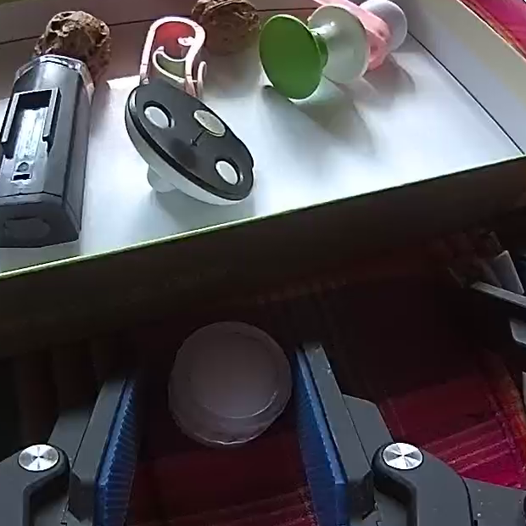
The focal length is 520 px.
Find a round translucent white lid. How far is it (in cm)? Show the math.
Pixel: (230, 383)
Edge pixels: (229, 321), (229, 446)
Span in pixels = 446 - 321 = 125 px
True span ~ 2.9 cm
Depth = focal length * true span / span in pixels = 520 * 2.9 / 125 = 12.1 cm
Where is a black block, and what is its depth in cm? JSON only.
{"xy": [39, 158], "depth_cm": 13.8}
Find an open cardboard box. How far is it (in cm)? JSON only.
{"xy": [132, 306], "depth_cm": 12.4}
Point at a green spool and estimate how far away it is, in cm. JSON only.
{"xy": [306, 56], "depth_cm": 18.3}
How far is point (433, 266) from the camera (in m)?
0.161
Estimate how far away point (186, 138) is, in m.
0.150
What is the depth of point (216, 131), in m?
0.159
